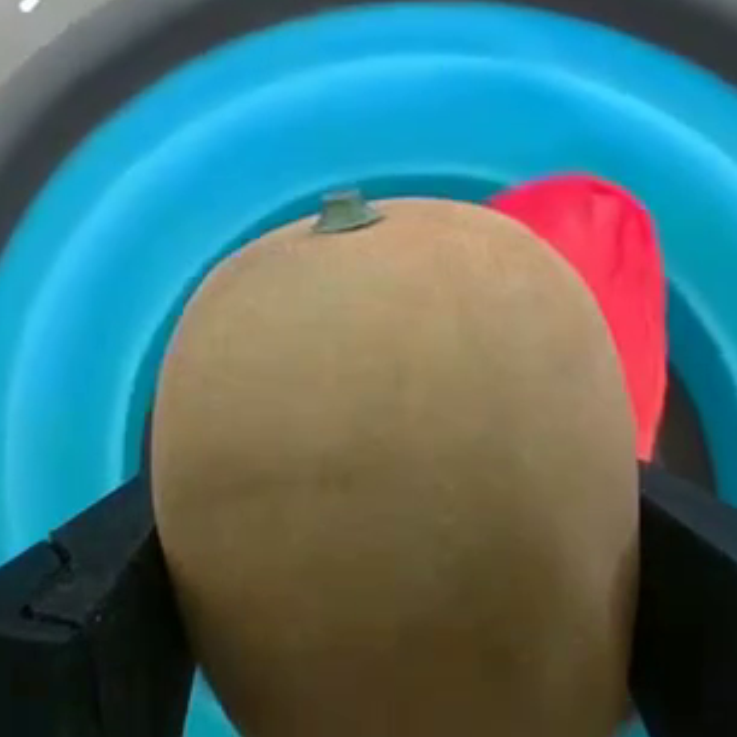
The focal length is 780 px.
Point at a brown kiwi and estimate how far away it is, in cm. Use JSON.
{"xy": [388, 470], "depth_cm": 6.6}
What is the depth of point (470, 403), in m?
0.066
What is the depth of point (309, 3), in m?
0.163
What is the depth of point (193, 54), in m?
0.158
